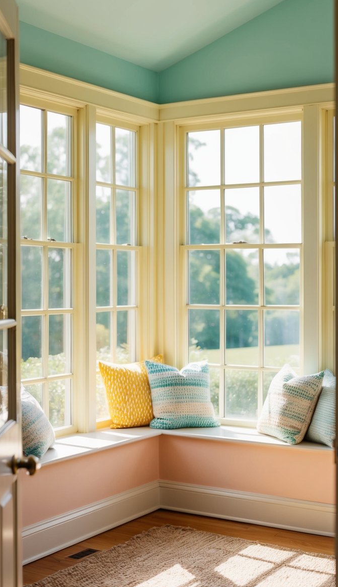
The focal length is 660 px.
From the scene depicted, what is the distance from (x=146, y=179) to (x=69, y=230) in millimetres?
839

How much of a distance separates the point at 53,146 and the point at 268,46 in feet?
5.17

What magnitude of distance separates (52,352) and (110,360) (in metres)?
0.52

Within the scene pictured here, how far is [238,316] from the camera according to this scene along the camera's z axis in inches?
178

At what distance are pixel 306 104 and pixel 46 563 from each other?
10.2ft

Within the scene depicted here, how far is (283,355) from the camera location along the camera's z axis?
4.38 metres

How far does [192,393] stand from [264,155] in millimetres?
1672

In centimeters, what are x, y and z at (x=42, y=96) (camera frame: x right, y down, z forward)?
(-75, -117, 386)

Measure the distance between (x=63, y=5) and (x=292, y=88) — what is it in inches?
60.0

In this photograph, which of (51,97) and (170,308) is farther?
(170,308)

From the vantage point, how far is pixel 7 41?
1856mm

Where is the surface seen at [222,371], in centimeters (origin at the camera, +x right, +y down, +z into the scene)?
(37, 54, 454)

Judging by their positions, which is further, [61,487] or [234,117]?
[234,117]

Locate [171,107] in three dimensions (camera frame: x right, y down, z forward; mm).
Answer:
(14, -1332, 4685)

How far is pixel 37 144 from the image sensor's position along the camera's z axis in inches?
155

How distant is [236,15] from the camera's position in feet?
14.1

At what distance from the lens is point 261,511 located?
13.2ft

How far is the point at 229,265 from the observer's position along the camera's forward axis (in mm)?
4568

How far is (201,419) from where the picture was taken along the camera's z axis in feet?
14.3

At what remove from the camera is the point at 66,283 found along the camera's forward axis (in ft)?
13.6

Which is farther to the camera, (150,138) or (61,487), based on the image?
(150,138)
